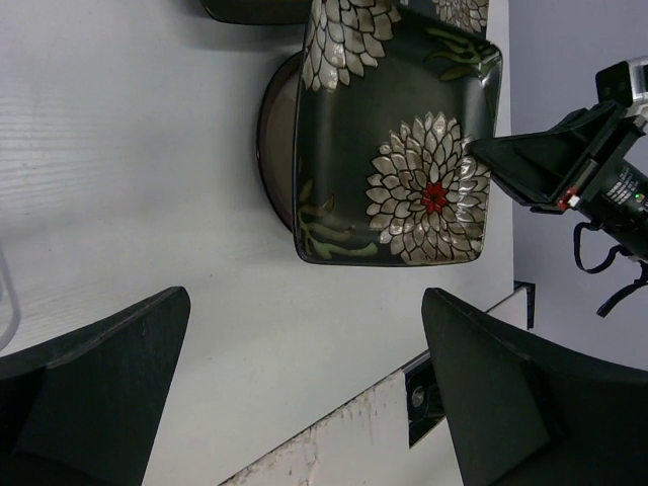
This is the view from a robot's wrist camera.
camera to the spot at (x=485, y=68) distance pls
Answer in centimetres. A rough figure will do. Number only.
33
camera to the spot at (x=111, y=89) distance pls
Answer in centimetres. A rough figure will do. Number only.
27
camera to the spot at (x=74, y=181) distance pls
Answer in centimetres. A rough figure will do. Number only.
26
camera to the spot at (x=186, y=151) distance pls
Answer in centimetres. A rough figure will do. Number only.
31
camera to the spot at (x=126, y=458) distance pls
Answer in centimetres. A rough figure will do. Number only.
10
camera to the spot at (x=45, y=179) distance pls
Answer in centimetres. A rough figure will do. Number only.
25
